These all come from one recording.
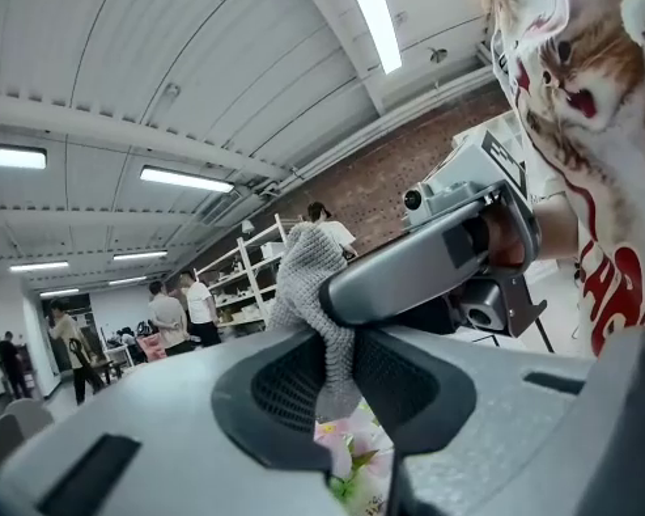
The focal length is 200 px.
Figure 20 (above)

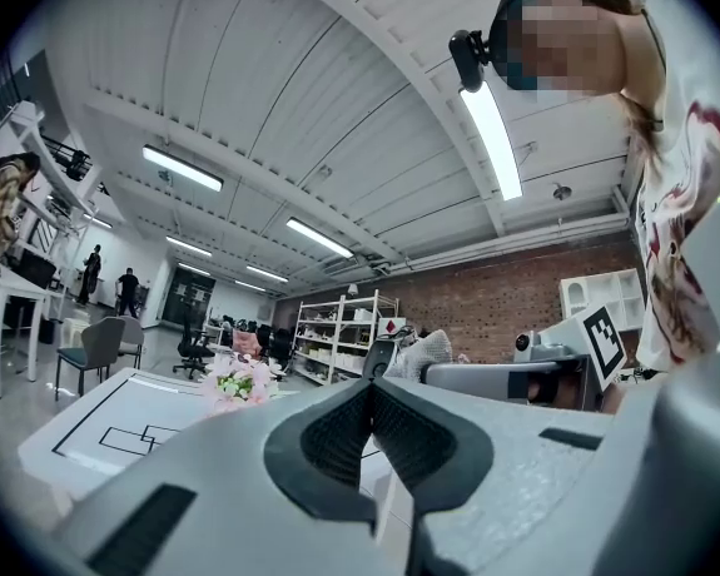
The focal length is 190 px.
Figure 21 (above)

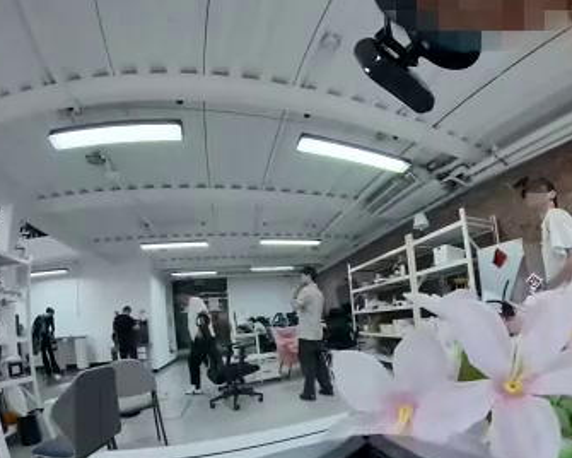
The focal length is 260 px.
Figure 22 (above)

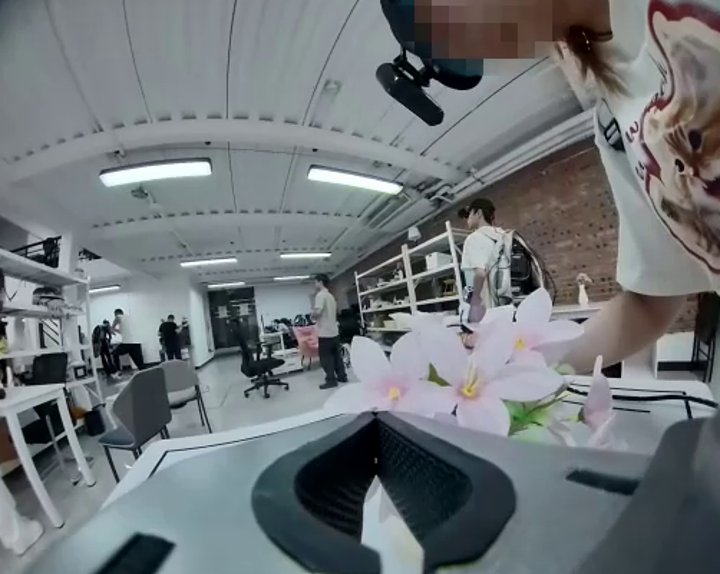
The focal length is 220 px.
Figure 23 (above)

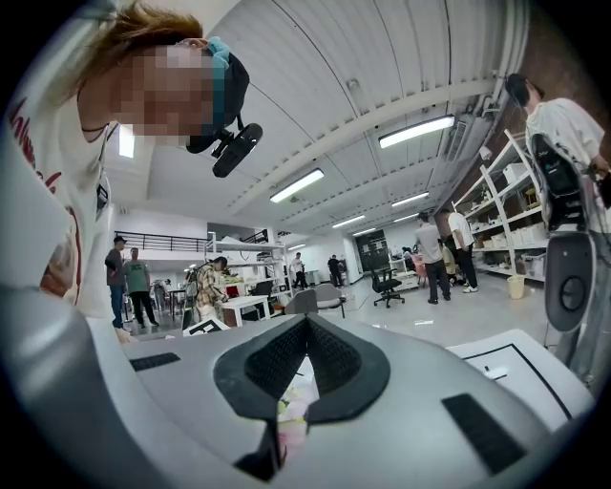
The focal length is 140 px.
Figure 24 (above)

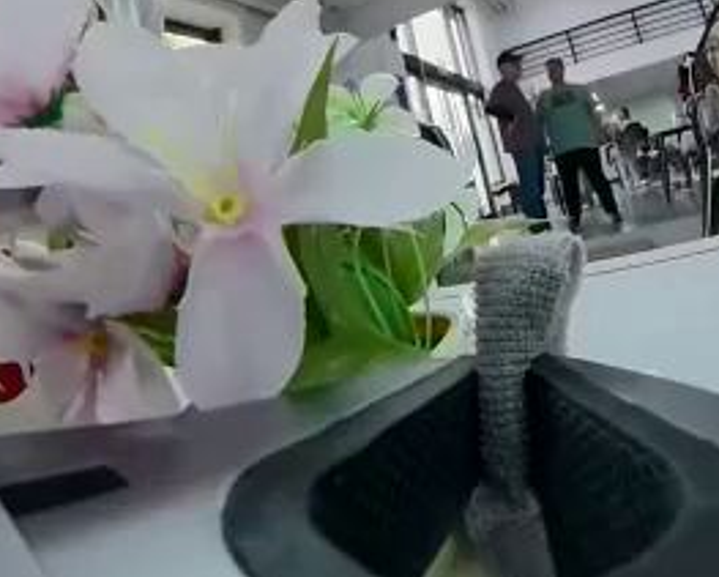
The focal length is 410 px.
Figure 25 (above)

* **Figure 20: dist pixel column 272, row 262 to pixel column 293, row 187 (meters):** 1.4
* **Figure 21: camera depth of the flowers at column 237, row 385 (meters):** 0.4
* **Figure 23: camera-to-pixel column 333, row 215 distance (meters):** 4.2
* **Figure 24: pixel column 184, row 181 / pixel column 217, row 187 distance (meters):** 0.7
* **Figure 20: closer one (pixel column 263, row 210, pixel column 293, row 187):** pixel column 293, row 187
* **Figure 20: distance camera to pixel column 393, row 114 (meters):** 2.1
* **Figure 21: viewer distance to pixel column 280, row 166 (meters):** 2.1
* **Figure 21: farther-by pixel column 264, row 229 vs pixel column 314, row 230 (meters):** 0.9
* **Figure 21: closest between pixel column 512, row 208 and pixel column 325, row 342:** pixel column 512, row 208
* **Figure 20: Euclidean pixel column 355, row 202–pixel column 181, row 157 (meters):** 2.6
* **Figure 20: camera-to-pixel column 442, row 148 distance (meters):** 2.2
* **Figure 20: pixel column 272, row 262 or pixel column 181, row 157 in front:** pixel column 181, row 157
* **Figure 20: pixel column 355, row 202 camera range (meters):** 3.0
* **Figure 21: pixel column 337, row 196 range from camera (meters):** 2.5
